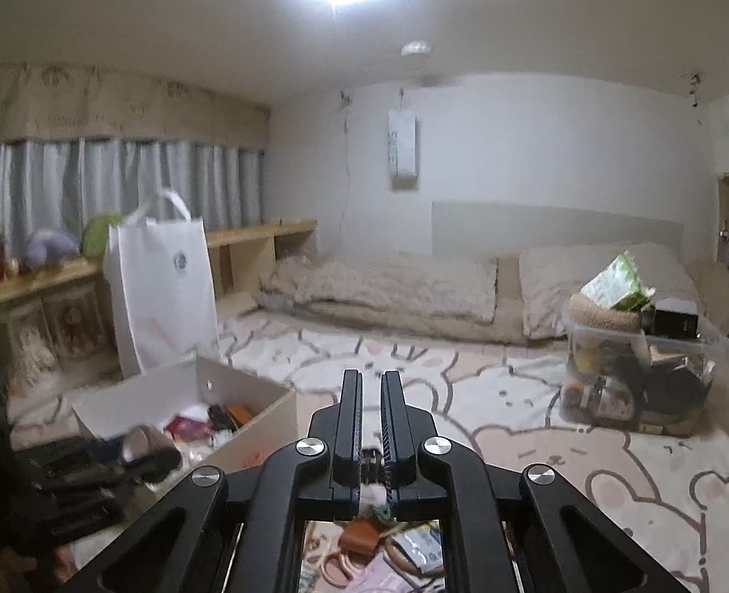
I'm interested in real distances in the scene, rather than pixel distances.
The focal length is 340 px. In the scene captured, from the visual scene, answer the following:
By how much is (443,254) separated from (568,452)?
3.374 ft

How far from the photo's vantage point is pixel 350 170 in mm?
1465

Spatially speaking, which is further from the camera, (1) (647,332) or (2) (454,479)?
(1) (647,332)

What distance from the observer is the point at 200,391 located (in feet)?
2.115

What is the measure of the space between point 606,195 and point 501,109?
0.558 meters

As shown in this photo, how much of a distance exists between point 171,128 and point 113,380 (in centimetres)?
96.3

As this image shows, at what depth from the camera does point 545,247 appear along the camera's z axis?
112.8 centimetres

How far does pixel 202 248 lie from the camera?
769mm

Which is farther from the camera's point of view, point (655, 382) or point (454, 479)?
point (655, 382)

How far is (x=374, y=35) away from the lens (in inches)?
34.23

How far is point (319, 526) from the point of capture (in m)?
0.371

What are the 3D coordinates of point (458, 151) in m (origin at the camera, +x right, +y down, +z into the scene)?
(0.386, -0.599, 1.263)

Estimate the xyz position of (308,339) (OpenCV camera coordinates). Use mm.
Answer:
(-166, 126, 984)

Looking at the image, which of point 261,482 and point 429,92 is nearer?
point 261,482

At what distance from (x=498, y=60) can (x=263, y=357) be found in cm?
133.4

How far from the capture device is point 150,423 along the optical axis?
0.520 metres

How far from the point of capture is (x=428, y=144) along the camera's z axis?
4.270 feet
